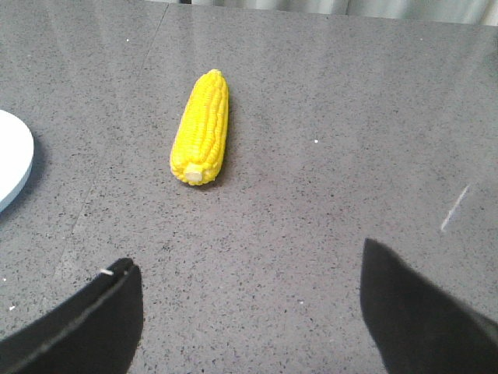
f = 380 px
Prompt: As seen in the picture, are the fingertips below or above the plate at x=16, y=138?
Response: Below.

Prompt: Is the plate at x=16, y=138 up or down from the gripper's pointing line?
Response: Down.

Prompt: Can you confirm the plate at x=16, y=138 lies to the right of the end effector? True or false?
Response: False.

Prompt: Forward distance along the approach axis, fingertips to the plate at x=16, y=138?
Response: 28.6 cm.

